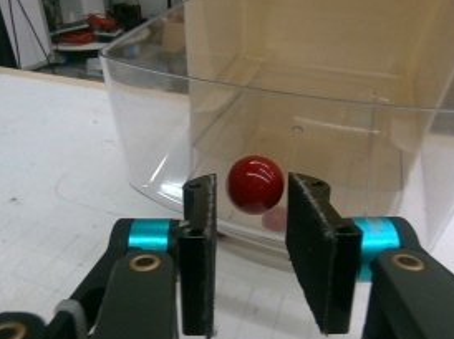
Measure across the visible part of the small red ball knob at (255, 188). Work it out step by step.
True span ≈ 2.0 cm
Edge pixels: (255, 156), (255, 214)
Apparent span = 214 − 156 = 58 px
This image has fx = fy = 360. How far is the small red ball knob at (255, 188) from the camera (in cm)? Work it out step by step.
Depth = focal length × true span / apparent span = 360 × 2.0 / 58 = 12.4 cm
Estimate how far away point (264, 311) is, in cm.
21.7
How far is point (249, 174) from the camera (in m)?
0.12
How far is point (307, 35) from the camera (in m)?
0.33
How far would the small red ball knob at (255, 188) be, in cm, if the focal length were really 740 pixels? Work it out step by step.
Depth = focal length × true span / apparent span = 740 × 2.0 / 58 = 25.5 cm
